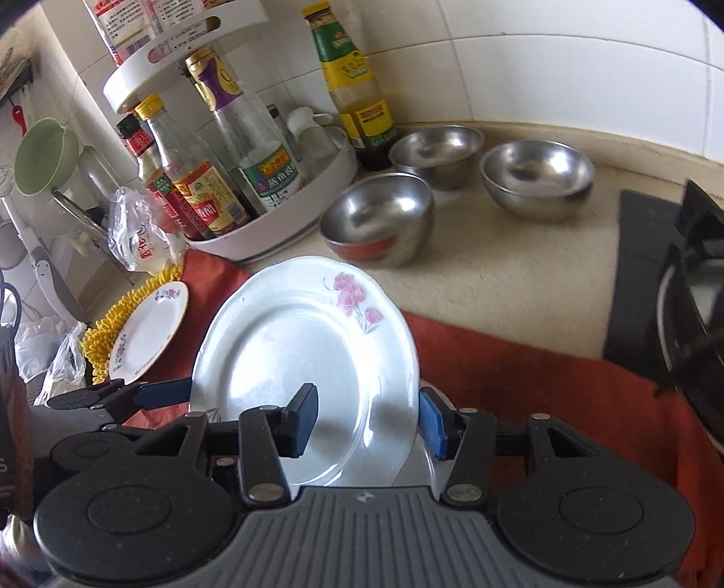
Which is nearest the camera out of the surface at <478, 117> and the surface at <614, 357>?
the surface at <614, 357>
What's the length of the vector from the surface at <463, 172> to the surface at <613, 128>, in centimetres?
21.5 centimetres
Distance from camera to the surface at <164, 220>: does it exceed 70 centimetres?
no
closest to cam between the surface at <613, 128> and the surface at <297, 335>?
the surface at <297, 335>
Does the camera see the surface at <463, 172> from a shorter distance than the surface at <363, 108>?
yes
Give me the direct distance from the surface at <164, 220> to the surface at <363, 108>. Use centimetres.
31.8 centimetres
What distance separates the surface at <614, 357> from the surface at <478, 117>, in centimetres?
36.2 centimetres
